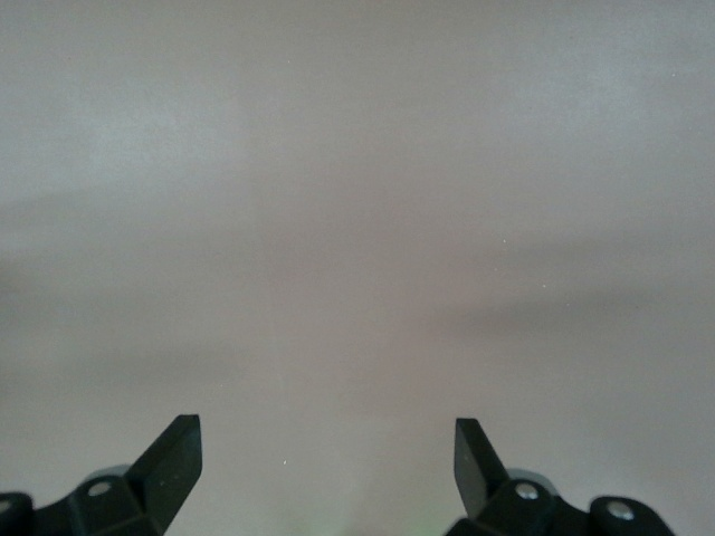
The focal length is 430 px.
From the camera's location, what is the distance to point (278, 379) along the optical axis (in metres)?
0.580

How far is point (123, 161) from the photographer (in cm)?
51.7

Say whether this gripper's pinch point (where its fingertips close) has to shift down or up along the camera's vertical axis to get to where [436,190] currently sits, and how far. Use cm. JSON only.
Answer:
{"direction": "up", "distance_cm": 15.6}

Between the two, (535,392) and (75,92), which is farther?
(535,392)

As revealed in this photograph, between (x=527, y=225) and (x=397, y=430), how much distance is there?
32.5cm

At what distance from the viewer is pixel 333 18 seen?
48.1 cm

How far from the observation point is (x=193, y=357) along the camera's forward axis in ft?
1.881

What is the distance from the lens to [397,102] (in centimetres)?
50.1

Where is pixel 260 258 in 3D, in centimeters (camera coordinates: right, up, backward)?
(-12.5, 1.4, -54.3)

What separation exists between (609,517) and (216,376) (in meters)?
0.552

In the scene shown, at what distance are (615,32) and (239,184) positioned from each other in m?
0.466

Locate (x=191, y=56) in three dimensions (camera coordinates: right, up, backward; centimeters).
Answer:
(-19.3, 24.4, -49.1)

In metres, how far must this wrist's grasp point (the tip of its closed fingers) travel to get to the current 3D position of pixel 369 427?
0.459

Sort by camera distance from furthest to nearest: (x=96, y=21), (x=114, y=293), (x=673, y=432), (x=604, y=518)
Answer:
(x=673, y=432) > (x=114, y=293) > (x=96, y=21) > (x=604, y=518)

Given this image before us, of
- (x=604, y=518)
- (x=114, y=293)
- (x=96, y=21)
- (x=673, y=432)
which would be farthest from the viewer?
(x=673, y=432)

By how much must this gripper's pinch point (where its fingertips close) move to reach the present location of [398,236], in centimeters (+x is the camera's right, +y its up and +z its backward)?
(5.8, 10.1, -37.3)

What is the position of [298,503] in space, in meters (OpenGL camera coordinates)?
(-0.089, -0.339, -0.623)

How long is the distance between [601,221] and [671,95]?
0.526ft

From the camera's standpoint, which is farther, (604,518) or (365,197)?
(365,197)

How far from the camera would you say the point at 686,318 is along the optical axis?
0.559 metres

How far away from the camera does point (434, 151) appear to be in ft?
1.685

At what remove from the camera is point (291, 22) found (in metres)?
0.483

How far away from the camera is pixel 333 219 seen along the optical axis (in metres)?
0.532

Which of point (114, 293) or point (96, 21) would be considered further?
point (114, 293)

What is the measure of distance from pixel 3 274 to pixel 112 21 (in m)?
0.342

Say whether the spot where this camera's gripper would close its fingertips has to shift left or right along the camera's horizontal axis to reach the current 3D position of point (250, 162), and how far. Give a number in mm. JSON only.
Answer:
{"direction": "left", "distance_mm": 120}

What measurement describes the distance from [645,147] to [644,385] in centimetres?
31.4
